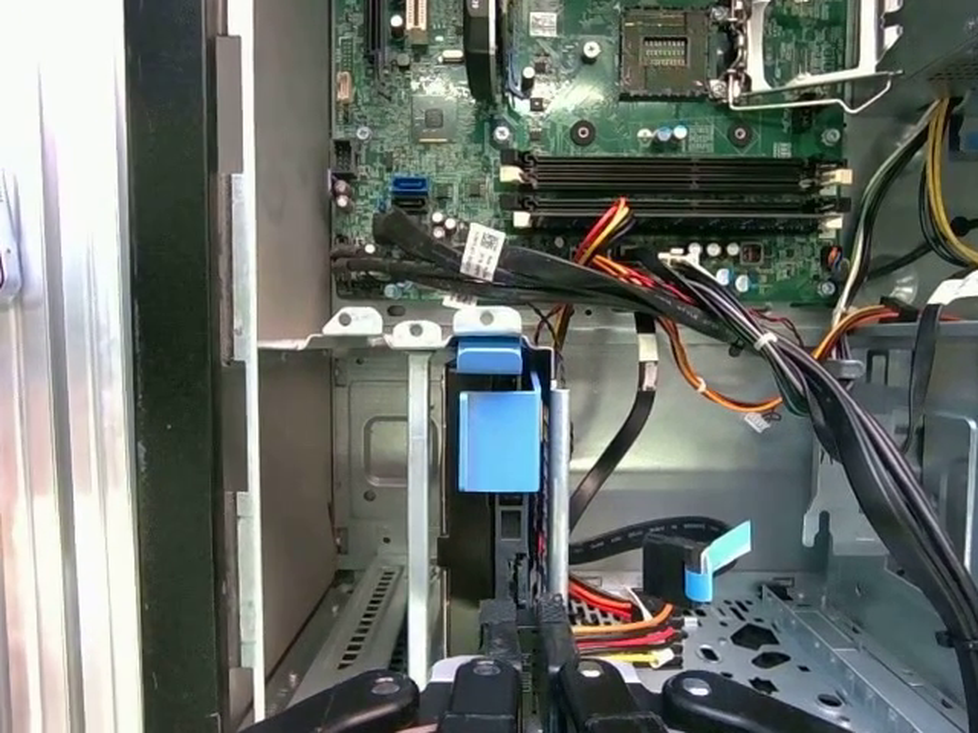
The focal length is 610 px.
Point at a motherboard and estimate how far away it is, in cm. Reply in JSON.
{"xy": [508, 115], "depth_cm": 28.8}
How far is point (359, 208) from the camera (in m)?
0.291
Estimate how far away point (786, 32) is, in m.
0.283
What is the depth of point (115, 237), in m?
0.310
